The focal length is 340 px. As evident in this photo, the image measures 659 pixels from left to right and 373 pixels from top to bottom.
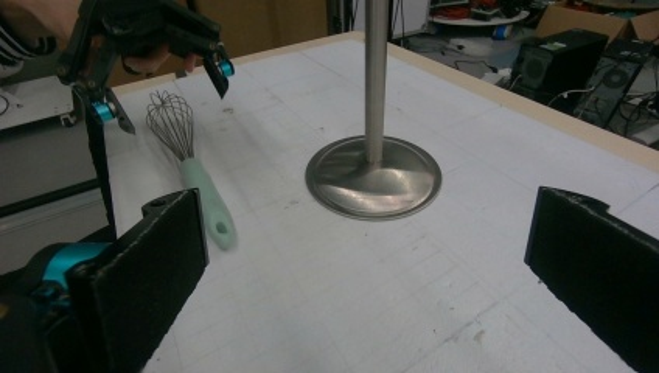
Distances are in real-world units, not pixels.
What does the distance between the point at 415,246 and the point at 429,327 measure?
73 mm

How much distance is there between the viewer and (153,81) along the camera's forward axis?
605mm

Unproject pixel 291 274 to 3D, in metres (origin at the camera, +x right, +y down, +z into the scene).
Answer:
(-0.031, 0.073, 0.278)

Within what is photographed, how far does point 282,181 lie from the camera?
372mm

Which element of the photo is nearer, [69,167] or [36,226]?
[36,226]

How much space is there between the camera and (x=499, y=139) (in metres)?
0.413

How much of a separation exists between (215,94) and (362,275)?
0.417 metres

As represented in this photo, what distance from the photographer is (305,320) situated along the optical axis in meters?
0.246

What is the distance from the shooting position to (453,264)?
278 mm

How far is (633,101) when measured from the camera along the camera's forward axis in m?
1.590

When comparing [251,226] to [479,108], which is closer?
[251,226]

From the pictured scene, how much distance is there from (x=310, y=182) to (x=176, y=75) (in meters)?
0.423

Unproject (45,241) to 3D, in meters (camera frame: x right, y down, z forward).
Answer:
(-1.006, 0.198, 1.189)

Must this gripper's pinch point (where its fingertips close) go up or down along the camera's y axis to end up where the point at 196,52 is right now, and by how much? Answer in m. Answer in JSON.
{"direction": "up", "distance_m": 0.138}

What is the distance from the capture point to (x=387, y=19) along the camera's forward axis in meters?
0.273

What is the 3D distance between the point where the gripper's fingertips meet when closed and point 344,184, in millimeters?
242

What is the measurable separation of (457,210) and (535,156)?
14.0cm

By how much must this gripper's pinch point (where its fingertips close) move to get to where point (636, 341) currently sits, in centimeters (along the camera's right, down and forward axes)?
(4.7, 2.2, -5.1)

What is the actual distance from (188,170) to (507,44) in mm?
2845

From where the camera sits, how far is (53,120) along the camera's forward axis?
6.362ft

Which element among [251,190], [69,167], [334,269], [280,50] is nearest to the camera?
[334,269]

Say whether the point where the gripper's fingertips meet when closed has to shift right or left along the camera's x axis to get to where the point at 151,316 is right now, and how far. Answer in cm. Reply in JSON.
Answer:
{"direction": "left", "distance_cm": 4.4}

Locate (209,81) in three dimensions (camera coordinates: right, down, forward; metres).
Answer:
(-0.211, -0.184, 0.592)

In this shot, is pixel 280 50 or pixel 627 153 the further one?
pixel 280 50

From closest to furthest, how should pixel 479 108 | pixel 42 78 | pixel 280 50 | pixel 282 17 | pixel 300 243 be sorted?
1. pixel 300 243
2. pixel 479 108
3. pixel 280 50
4. pixel 282 17
5. pixel 42 78

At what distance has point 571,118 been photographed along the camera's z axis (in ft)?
1.472
